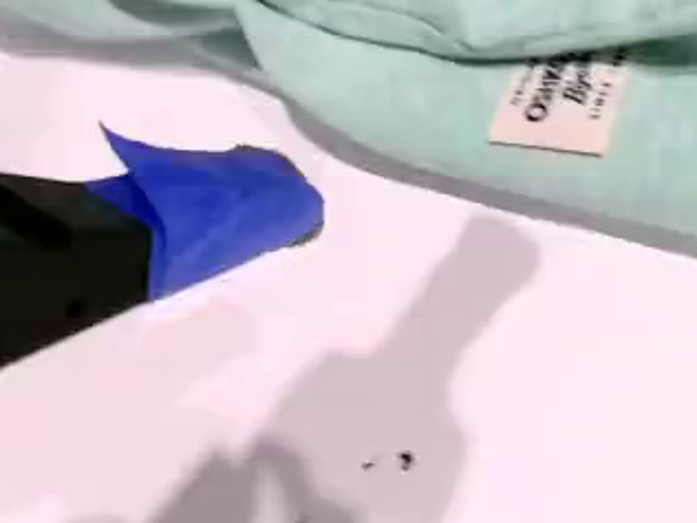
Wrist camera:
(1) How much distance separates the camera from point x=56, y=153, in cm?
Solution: Looks like 21.4 centimeters.
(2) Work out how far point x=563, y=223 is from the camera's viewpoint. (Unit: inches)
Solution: 6.2 inches, roughly.
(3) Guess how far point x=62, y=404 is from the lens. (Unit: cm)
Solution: Looks like 20.1 centimeters.
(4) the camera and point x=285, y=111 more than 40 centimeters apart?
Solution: no
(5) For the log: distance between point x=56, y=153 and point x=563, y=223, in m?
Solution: Roughly 0.117 meters.
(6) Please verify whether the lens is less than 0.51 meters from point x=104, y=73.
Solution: yes
